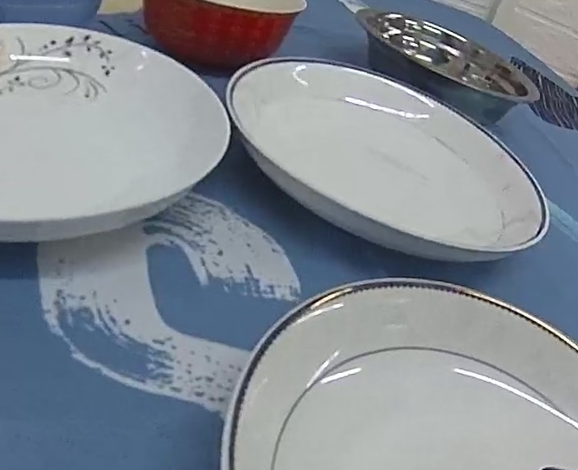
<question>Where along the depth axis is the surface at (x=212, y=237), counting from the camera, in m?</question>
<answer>Depth: 0.270 meters.</answer>
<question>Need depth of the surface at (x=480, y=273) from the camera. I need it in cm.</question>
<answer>It's roughly 31.5 centimeters from the lens.</answer>
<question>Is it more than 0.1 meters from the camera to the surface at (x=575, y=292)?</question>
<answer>yep</answer>
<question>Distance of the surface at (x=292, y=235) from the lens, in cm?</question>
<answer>It's about 28.9 centimeters away.</answer>
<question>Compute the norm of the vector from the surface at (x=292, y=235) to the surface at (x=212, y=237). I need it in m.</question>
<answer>~0.038 meters</answer>
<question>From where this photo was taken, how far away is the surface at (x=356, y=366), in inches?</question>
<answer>Somewhere near 8.5 inches.</answer>
